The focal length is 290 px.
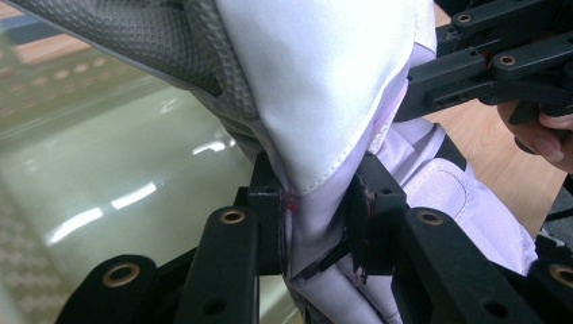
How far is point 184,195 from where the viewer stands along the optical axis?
0.26 metres

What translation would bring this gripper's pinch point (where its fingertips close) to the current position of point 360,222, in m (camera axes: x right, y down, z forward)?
(0.011, 0.009, -0.033)

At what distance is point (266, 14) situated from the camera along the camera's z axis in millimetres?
63

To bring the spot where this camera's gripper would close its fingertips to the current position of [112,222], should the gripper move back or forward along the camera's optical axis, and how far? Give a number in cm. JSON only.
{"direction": "forward", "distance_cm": 11.5}

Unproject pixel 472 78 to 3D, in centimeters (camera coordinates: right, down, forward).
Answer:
(7.6, -3.4, 11.9)

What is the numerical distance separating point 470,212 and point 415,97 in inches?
1.95

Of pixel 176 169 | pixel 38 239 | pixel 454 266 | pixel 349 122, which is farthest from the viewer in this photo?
pixel 176 169

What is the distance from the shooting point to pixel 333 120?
0.07 metres

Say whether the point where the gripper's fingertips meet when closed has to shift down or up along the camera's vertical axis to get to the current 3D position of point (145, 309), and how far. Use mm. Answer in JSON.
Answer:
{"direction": "down", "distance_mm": 19}

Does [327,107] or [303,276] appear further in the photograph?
[303,276]

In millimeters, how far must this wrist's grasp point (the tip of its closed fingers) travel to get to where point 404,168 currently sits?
41

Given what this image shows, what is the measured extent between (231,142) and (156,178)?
77mm

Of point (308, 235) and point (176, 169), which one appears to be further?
point (176, 169)

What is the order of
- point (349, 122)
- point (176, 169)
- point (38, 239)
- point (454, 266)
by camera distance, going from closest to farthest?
1. point (454, 266)
2. point (349, 122)
3. point (38, 239)
4. point (176, 169)

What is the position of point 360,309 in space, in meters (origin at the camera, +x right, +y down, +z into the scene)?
(0.022, 0.045, 0.089)

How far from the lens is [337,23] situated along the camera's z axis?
0.213 ft

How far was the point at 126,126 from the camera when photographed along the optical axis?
0.26 m

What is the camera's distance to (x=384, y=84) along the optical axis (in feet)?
0.26

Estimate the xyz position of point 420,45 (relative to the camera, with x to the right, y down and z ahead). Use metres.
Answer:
(0.055, -0.048, 0.119)

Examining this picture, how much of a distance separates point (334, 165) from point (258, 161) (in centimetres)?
2.7

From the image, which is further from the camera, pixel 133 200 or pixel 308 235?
pixel 133 200

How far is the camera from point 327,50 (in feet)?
0.22

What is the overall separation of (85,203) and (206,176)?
0.10 m

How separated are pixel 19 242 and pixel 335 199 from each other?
0.21 metres

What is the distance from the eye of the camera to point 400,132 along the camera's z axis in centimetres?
13.6

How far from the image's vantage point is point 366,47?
7.8cm

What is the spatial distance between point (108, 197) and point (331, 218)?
214 mm
